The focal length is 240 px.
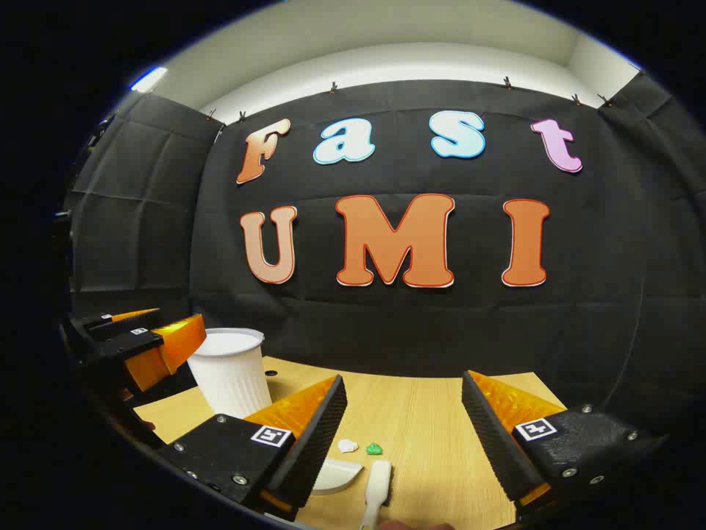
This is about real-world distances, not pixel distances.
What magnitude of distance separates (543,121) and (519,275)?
2.263ft

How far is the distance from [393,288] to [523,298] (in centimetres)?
36.9

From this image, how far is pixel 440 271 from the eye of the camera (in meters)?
0.565

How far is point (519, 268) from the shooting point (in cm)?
51.6

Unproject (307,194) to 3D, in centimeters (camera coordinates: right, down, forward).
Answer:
(-14.9, -25.0, 70.9)

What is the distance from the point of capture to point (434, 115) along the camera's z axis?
0.610 metres

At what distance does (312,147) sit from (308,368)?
84.6cm

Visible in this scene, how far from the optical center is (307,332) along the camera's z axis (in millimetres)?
695

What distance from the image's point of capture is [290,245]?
0.686m

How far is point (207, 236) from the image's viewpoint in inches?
31.70

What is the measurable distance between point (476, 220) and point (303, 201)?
1.692 feet

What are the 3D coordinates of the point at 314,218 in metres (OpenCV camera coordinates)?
(-0.117, -0.153, 0.682)

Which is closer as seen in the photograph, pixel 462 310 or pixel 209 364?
pixel 209 364

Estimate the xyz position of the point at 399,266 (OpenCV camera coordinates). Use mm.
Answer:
(120, 5, 597)

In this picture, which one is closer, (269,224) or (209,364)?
(209,364)

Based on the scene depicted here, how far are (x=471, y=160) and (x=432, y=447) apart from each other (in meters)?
0.837

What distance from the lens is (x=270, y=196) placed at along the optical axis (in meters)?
0.741

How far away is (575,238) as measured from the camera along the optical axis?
46.8cm

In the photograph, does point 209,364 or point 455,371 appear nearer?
point 209,364

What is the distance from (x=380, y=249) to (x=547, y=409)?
0.564 m

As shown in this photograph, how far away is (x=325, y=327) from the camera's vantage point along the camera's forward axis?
67.7cm
